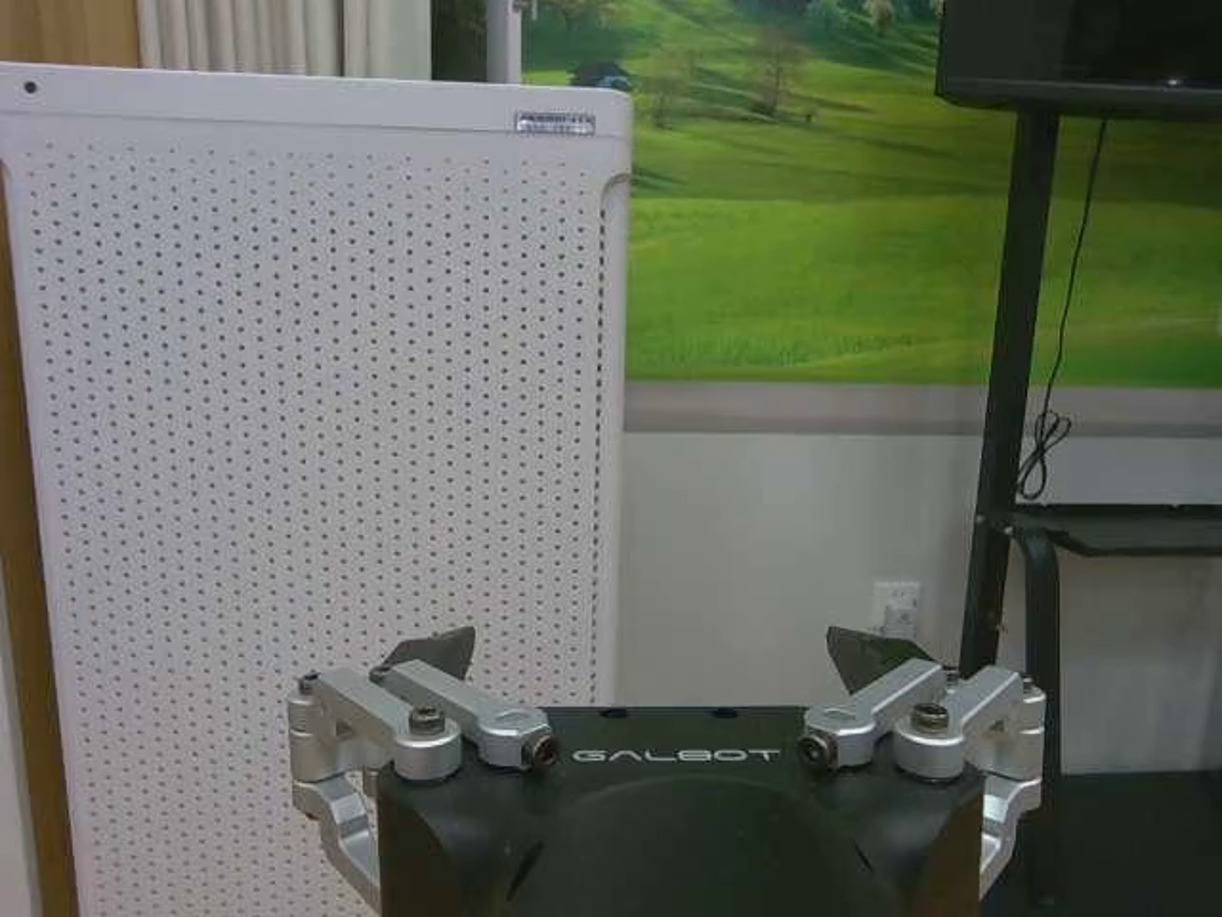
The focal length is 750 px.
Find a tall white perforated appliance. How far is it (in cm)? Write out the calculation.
Position in the image: (316, 383)
Edges: (37, 490), (619, 490)
Span in the image = 619 - 37 = 582 px
Actual span ≈ 54.1 cm
Distance from the camera = focal length · actual span / span in the image = 750 · 54.1 / 582 = 69.7 cm
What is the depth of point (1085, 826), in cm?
119.8
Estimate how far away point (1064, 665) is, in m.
1.344
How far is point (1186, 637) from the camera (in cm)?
134.4
